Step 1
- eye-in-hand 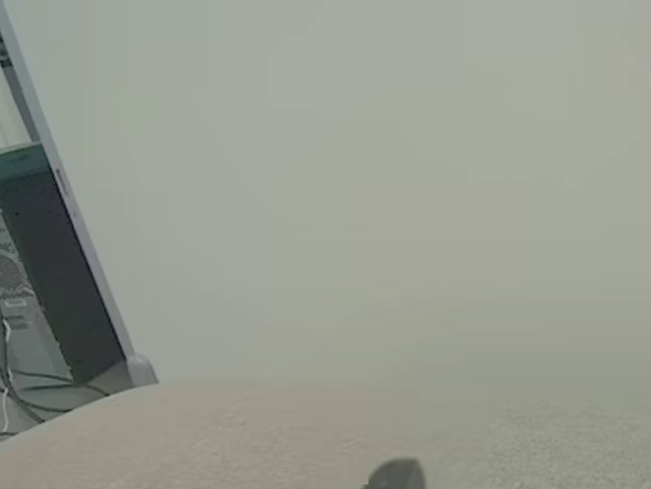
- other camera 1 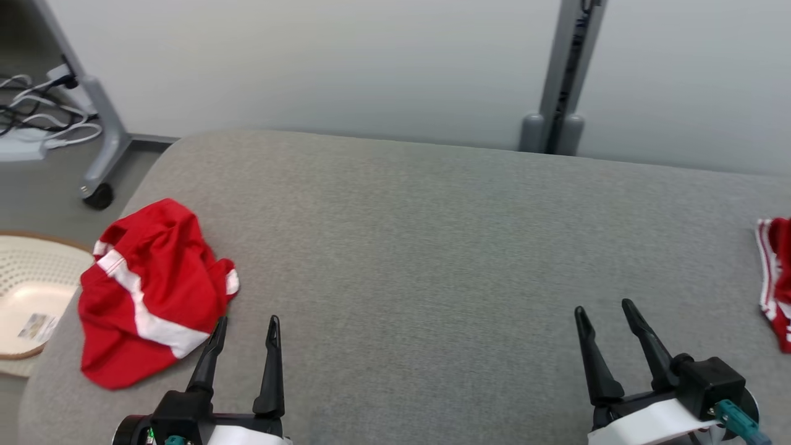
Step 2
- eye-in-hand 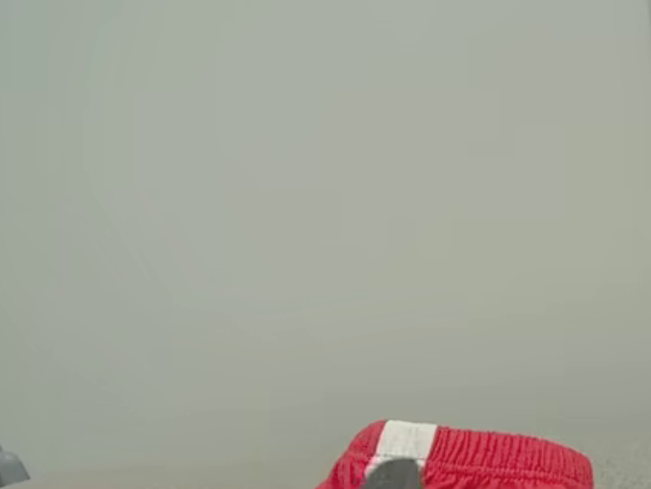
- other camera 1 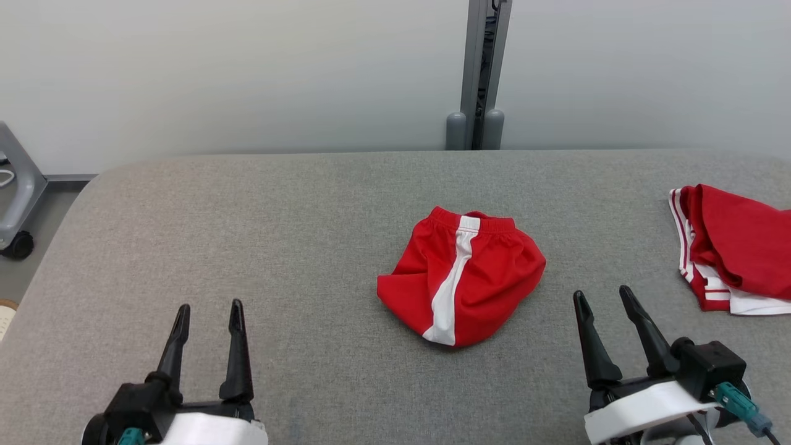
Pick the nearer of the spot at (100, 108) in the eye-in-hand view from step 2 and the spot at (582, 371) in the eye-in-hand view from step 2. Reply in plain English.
The spot at (582, 371) in the eye-in-hand view from step 2 sits closer.
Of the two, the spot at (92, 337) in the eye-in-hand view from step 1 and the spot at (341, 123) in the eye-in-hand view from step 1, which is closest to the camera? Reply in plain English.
Going with the spot at (341, 123) in the eye-in-hand view from step 1.
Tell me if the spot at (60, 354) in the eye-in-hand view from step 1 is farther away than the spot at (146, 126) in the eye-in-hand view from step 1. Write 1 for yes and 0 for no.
1
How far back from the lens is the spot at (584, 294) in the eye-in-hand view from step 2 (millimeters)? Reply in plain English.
I'd estimate 694 mm.
